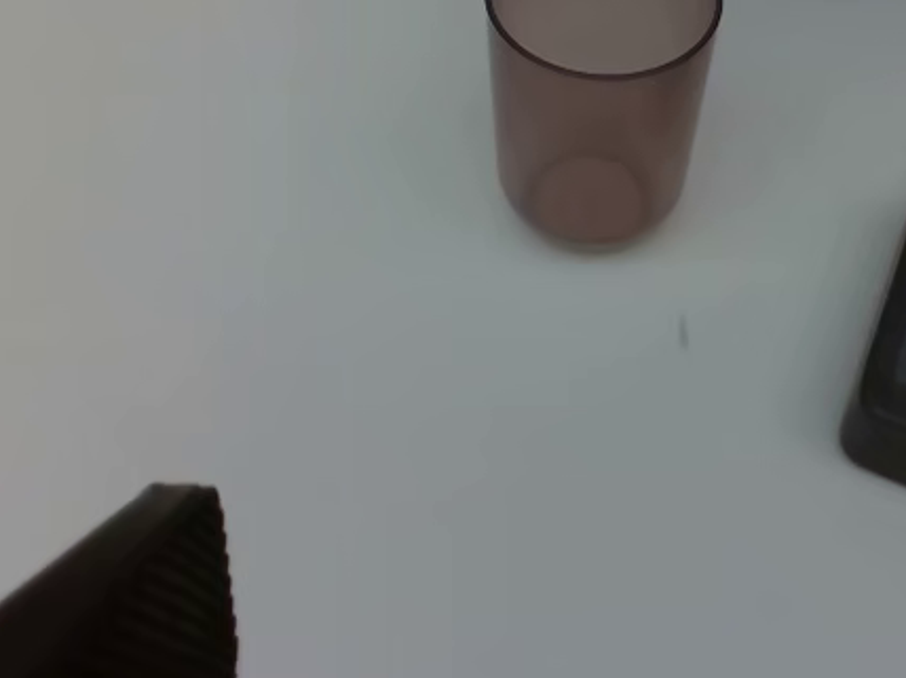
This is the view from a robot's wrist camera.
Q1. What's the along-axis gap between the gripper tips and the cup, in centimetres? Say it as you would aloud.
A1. Twenty-four centimetres.

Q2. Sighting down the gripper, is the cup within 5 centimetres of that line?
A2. Yes.

